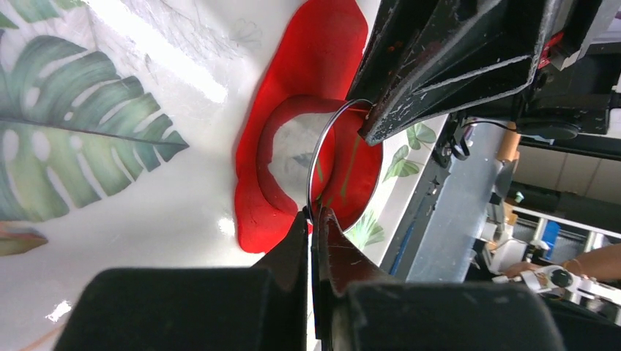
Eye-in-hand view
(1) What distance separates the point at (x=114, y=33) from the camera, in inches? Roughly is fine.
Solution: 4 inches.
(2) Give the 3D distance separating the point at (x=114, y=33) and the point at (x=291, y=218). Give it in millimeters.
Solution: 122 millimeters.
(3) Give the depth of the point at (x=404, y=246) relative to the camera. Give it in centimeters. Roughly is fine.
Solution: 38 centimeters.
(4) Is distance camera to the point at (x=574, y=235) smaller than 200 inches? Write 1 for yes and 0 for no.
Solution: 1
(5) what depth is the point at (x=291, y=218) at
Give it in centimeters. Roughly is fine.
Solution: 19 centimeters.
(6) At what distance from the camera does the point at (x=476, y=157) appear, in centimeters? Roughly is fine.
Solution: 56 centimeters.
